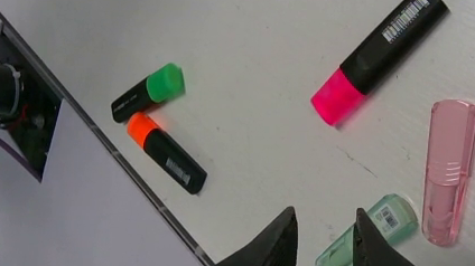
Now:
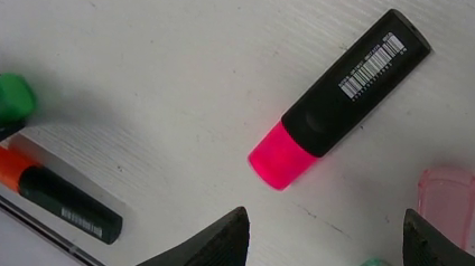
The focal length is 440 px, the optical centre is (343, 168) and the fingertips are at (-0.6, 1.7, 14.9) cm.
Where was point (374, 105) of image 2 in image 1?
[406, 54]
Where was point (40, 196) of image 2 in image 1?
[155, 149]
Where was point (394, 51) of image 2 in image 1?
[421, 6]
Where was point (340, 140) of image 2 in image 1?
[379, 81]
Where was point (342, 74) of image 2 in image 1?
[385, 25]
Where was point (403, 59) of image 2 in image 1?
[427, 12]
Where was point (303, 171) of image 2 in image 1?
[350, 107]
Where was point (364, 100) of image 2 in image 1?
[398, 43]
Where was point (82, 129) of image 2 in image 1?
[202, 99]
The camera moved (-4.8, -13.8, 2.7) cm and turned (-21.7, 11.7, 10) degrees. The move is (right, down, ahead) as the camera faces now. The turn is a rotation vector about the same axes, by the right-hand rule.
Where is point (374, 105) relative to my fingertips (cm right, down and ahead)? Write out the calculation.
In image 1: (406, 54)
Lens distortion: small
Corrected for the turn = (406, 54) rotated by (21.7, -11.7, -10) degrees = (277, -156)
Parallax in y = -156 - 105 = -261 px
Pixels from centre = -156 - 168 = -324 px
Depth = (focal length * move down - pixels from centre * move ahead) / parallax = (440 * (-13.8) - (-324) * 2.7) / (-261) = (-6072 - (-874.8)) / (-261) = -5197.2 / (-261) = 19.9 cm
Right of the camera = (x - centre x) * depth / focal length = (374 - 343) * 19.9 / 440 = 1.4 cm
Down from the camera = (y - centre y) * depth / focal length = (105 - 168) * 19.9 / 440 = -2.8 cm
From the fingertips = (right, down, depth) - fingertips = (1.4, -2.8, 19.9) - (-0.6, 1.7, 14.9) = (2.0, -4.5, 5.0) cm
Would closing now pinch that exact spot? no
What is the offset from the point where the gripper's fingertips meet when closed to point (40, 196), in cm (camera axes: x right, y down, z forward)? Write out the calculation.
In image 1: (155, 149)
Lens distortion: small
Corrected for the turn = (155, 149) rotated by (21.7, -11.7, -10) degrees = (-3, 8)
Parallax in y = 8 - 196 = -188 px
Pixels from centre = 8 - 168 = -160 px
Depth = (focal length * move down - pixels from centre * move ahead) / parallax = (440 * (-13.8) - (-160) * 2.7) / (-188) = (-6072 - (-432)) / (-188) = -5640 / (-188) = 30.0 cm
Right of the camera ≈ -20.9 cm
Down from the camera ≈ 1.9 cm
From the fingertips = (right, down, depth) - fingertips = (-20.9, 1.9, 30.0) - (-0.6, 1.7, 14.9) = (-20.3, 0.2, 15.1) cm
Would closing now pinch that exact spot? no
